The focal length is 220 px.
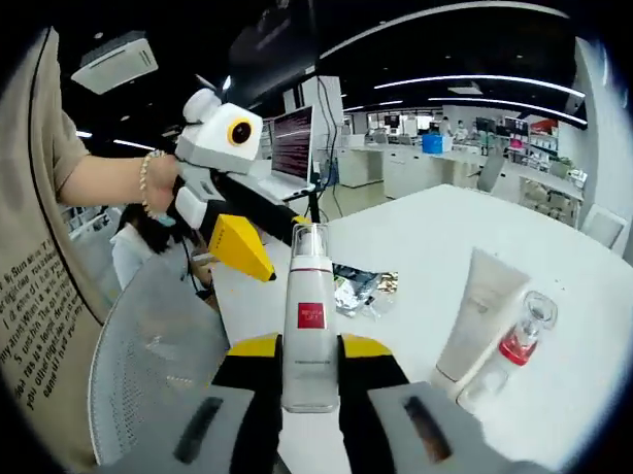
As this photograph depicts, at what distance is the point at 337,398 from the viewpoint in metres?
0.08

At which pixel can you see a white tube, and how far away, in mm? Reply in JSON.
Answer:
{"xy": [476, 311], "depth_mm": 143}

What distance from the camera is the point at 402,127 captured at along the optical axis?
476.2 centimetres

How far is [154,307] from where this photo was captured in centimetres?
23.5

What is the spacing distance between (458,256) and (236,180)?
0.49m

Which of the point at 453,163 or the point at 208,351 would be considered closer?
the point at 208,351

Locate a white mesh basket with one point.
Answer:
(140, 353)

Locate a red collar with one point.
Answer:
(511,349)

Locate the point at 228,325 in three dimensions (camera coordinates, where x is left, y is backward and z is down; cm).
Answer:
(16.0, -34.7, 16.0)

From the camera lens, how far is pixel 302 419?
18.9 cm

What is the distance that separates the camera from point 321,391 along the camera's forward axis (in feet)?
0.26

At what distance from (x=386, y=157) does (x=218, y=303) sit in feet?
9.70

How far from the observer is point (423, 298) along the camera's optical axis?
1.136 feet

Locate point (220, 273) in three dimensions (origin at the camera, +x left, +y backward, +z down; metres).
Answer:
(0.245, -0.507, 0.093)

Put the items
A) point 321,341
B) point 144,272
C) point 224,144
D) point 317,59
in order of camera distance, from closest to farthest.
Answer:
point 321,341 → point 224,144 → point 144,272 → point 317,59

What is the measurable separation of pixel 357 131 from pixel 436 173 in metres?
3.38

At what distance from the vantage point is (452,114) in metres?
4.07

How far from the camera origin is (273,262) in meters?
0.53

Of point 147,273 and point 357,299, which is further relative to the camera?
point 357,299

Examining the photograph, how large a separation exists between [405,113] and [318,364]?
603.1 cm

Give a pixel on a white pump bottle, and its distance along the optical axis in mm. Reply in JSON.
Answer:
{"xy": [310, 318], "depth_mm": 101}
